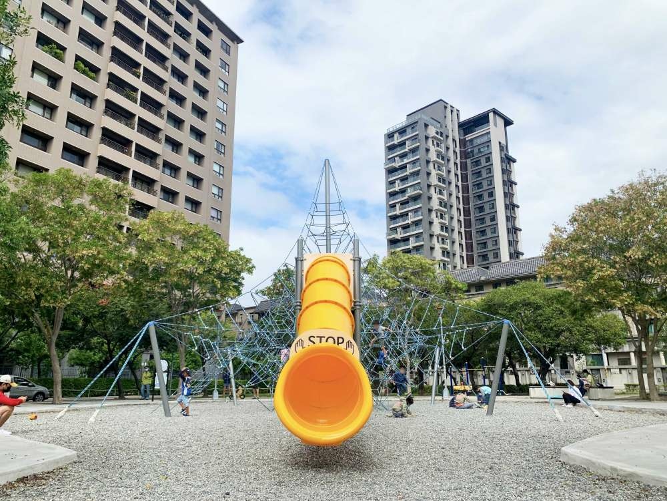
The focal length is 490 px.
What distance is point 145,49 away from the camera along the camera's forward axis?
5078 cm

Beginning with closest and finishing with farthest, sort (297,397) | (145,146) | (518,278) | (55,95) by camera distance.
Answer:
(297,397) < (55,95) < (145,146) < (518,278)

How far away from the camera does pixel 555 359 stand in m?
58.3

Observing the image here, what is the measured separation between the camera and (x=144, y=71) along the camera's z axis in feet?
165

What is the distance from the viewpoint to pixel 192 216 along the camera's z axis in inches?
2057

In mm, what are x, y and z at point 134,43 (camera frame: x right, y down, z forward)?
(-20371, -21190, 49875)

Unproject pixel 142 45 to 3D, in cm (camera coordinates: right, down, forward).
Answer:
(-1976, -2121, 5041)

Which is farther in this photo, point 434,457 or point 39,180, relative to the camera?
point 39,180

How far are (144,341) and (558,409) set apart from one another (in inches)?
1141

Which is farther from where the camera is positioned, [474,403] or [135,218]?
[135,218]

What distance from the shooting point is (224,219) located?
5672 cm

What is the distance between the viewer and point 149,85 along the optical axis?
50.3 metres

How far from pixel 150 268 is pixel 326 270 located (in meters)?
22.4

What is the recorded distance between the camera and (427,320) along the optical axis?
39500 millimetres

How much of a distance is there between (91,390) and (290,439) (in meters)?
31.7

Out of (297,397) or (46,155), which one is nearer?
(297,397)

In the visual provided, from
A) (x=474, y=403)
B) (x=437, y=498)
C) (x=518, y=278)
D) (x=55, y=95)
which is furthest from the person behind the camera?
(x=518, y=278)

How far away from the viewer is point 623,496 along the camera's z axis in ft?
20.1

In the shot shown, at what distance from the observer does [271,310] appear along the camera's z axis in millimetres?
17750

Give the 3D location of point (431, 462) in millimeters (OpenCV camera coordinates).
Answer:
(1714, 3689, 8492)

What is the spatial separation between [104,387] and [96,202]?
18834 millimetres

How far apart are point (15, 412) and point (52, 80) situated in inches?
1262

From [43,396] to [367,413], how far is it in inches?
1247
